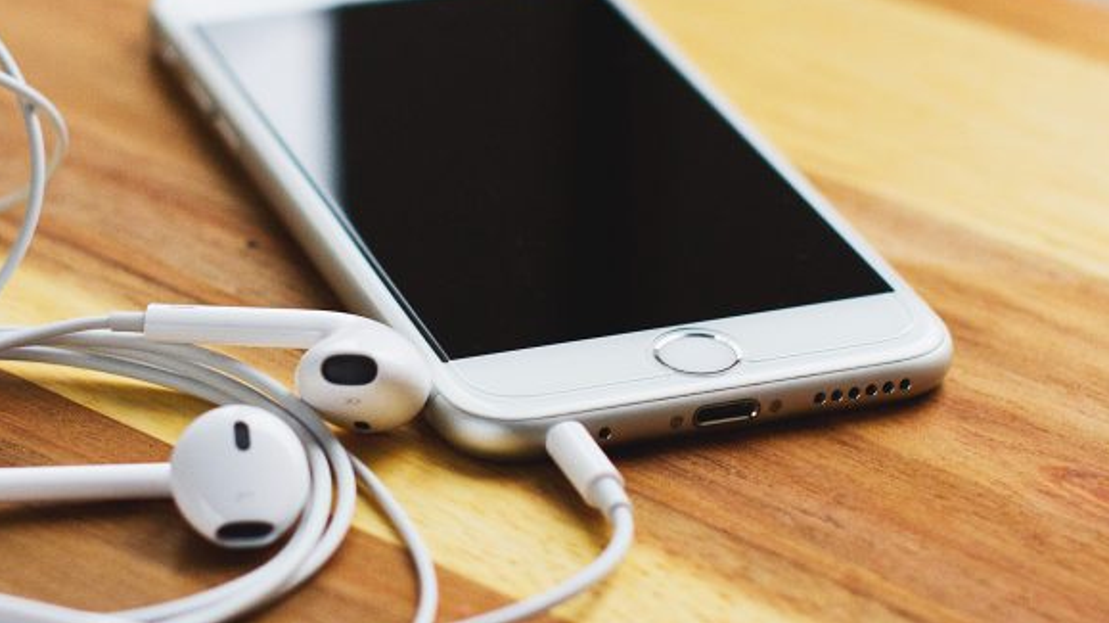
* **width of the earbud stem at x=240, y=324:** 0.4 centimeters
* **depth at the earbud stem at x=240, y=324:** 40.6 centimeters
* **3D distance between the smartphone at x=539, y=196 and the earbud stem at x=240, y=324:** 5.6 centimeters
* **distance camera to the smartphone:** 44.2 centimeters
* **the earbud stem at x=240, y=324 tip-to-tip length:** 2.8 centimeters
